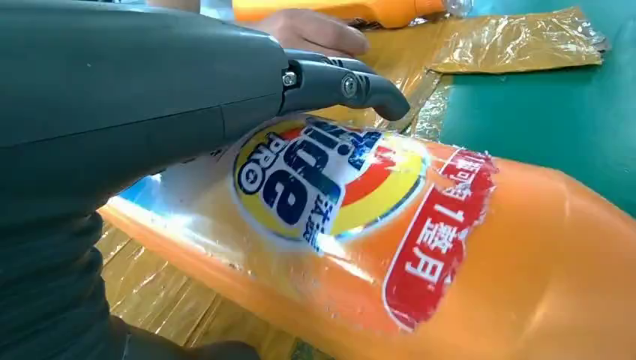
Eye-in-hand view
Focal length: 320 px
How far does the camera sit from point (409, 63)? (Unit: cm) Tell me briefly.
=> 29.8 cm.
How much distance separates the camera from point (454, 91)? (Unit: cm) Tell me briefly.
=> Close to 25.4 cm.
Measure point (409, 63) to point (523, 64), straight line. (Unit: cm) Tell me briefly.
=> Roughly 9.3 cm.
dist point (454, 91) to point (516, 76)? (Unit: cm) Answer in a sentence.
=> The distance is about 4.8 cm.
